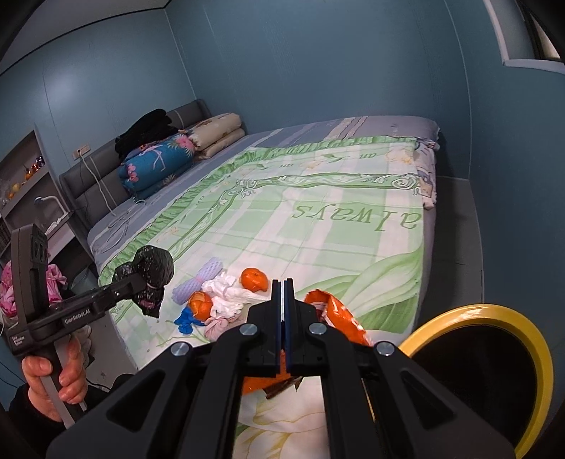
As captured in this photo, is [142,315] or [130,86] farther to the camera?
[130,86]

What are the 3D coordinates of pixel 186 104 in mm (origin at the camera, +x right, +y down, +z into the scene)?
(-1115, -1460, 2085)

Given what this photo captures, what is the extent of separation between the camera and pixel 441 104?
39.56 inches

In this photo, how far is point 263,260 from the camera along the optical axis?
1.653ft

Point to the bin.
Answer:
(496, 311)

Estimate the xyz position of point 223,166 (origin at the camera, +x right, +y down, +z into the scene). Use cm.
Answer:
(-36.1, -38.6, 127.7)

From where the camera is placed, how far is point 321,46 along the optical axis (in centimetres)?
119.6

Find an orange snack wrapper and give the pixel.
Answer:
(339,318)

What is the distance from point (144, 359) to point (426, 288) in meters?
0.589

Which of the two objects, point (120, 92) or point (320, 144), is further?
point (120, 92)

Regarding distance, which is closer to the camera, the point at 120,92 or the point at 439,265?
the point at 439,265

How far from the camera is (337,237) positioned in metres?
0.479

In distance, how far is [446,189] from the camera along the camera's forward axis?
119.4cm

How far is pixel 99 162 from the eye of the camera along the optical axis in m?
1.419

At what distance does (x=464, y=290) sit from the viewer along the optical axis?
658 mm

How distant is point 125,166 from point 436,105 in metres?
2.278

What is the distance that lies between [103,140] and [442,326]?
252.4 cm

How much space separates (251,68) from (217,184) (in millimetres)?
1388

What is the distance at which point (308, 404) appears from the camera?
0.222 m
